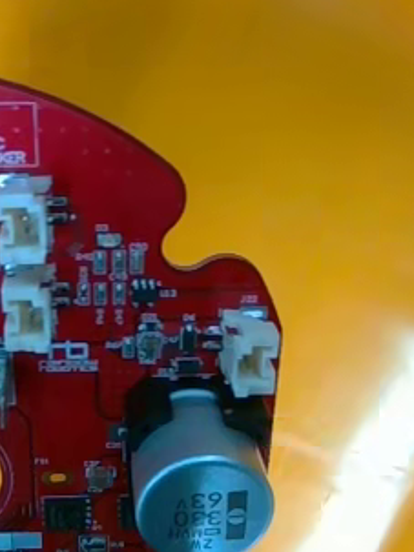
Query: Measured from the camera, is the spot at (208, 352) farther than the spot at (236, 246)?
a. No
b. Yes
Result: a
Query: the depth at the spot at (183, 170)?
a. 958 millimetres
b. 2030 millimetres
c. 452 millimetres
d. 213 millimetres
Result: d
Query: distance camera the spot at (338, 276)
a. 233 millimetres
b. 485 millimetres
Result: a
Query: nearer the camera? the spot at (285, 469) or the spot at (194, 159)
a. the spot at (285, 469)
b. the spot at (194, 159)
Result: b
